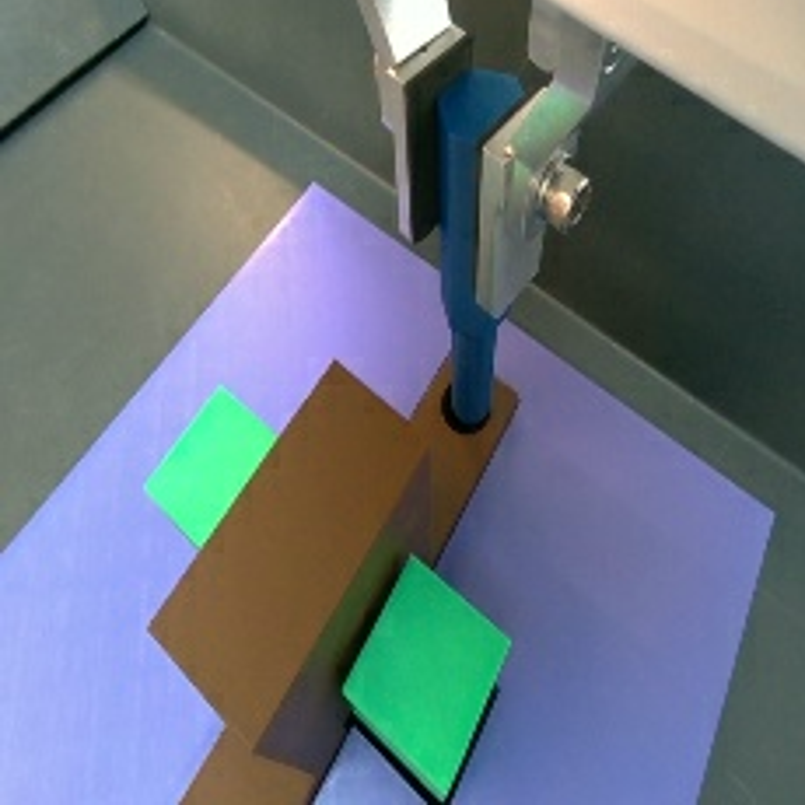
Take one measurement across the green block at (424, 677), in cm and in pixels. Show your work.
Physical size ≈ 3.0 cm
Endpoints: (367, 647), (484, 709)
Size in the image = sqrt((484 - 367)^2 + (709 - 647)^2) = 132 px
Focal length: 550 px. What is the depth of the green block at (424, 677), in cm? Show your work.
Distance = focal length * physical size / size in the image = 550 * 3.0 / 132 = 12.5 cm
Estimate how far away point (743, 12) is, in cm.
6.1
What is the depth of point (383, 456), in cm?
12.7
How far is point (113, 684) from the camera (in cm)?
17.8
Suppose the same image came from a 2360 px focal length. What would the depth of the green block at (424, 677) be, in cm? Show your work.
Distance = focal length * physical size / size in the image = 2360 * 3.0 / 132 = 53.6 cm
